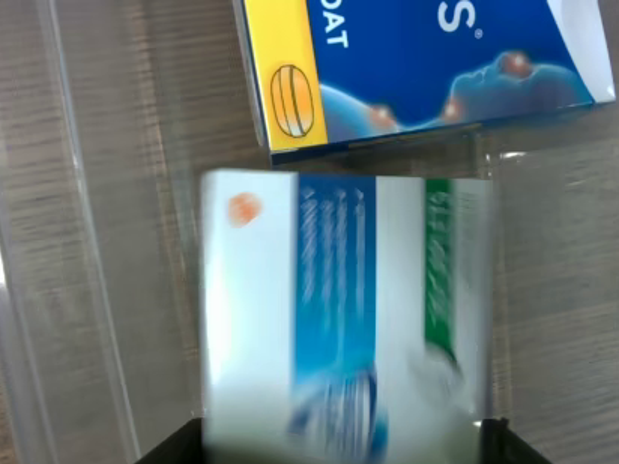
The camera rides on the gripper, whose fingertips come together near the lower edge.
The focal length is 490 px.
Input: What translation, sideways and vertical only, points the jaws at the container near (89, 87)?
Output: 0.082m to the left, 0.057m up.
Input: In the approach direction, what's the distance between the fingertips and the container?
Output: 0.093m.
Input: Tell me how to nudge the arm so it's aiming right at the white toothpaste box near (346, 286).
Output: 0.000m to the right, 0.036m up.
